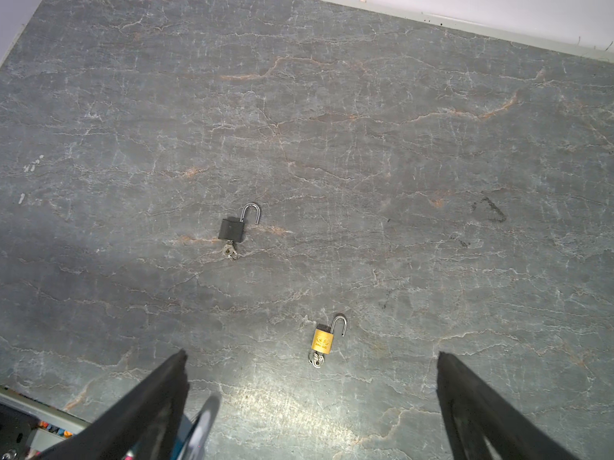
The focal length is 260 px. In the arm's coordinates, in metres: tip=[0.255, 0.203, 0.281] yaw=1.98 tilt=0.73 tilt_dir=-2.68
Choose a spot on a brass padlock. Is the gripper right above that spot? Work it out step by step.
Brass padlock: at (321, 337)
Where the gripper would land: (318, 315)
Gap right in the image ≈ 0.004 m
Gap up in the image ≈ -0.026 m
Image right, in the arm's axes = (cos(yaw), sin(yaw)) = (cos(1.98), sin(1.98)) = (-0.398, 0.917)
Image up, in the arm's axes = (-sin(yaw), cos(yaw)) = (-0.917, -0.398)
Move = gap right · image right + gap up · image up = 0.004 · (-0.398, 0.917) + (-0.026) · (-0.917, -0.398) = (0.022, 0.014) m
Goal = tip + move = (0.255, 0.203) + (0.022, 0.014) = (0.277, 0.217) m
Length of the move = √(0.022² + 0.014²) = 0.026 m
Lined up (within 0.02 m)? 0.026 ≥ 0.02, so no
